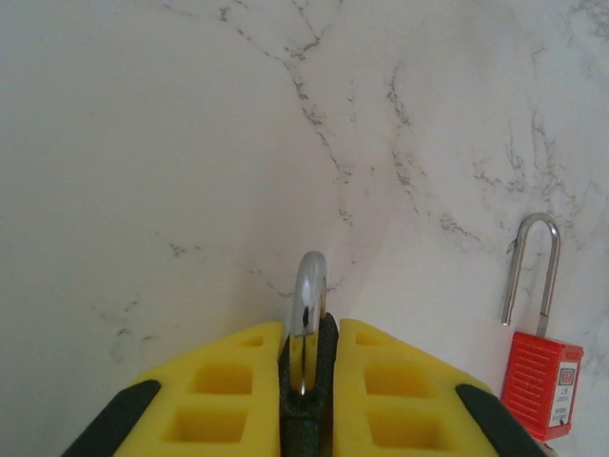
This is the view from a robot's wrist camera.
Left or right: which way does the dark-bodied padlock @ [304, 409] travel to reach the red padlock @ [540, 381] in this shot? Format: JSON
=> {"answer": "right"}
When the dark-bodied padlock @ [304, 409] is moved over to the red padlock @ [540, 381], does it end up farther from the camera or closer to it? Format: JSON
=> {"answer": "farther"}
